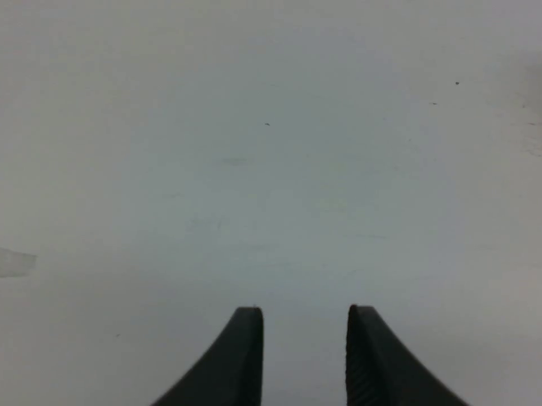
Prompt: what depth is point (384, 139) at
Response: 37.4 centimetres

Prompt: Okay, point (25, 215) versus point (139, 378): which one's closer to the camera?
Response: point (139, 378)

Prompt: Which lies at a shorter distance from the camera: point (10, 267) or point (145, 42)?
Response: point (10, 267)

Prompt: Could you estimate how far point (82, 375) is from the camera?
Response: 22.6 centimetres

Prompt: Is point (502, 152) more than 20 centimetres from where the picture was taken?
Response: yes

